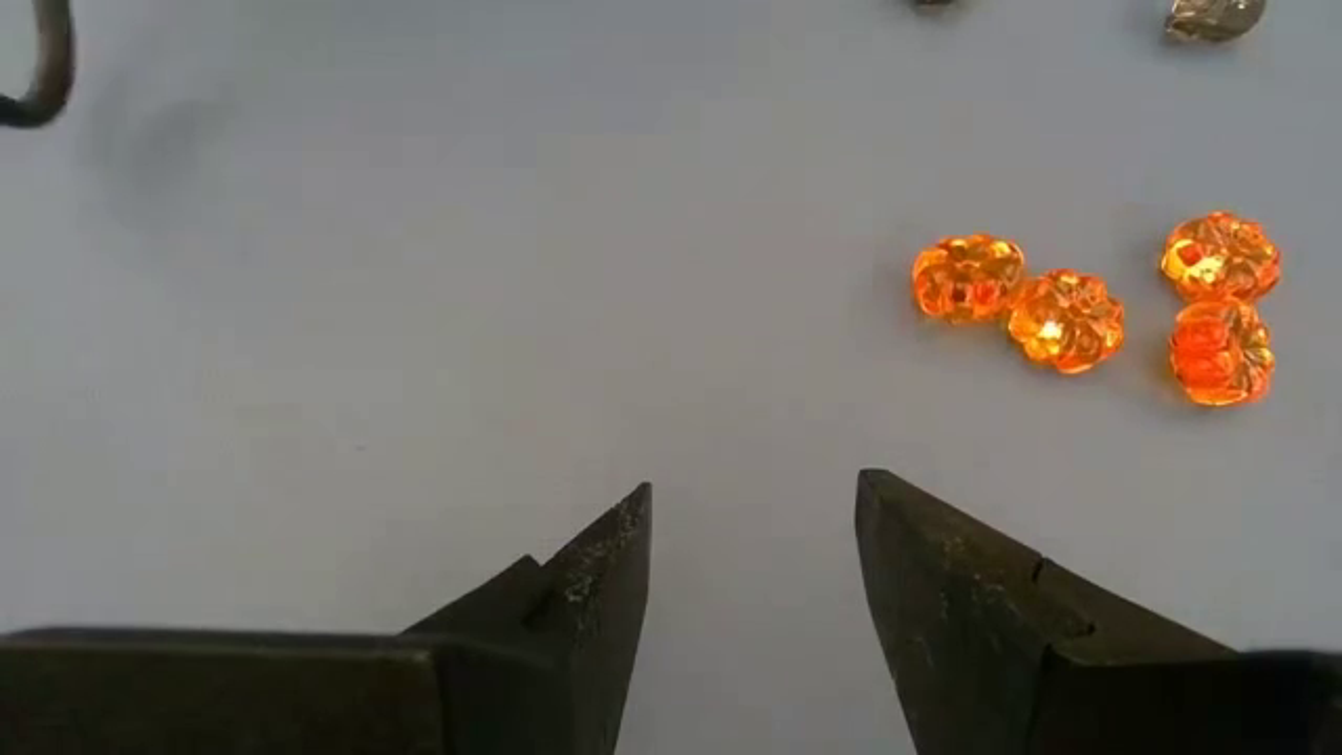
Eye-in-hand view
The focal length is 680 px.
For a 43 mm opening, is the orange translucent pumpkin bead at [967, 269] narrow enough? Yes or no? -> yes
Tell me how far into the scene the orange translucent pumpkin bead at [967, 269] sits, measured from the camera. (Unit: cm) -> Roughly 16 cm.
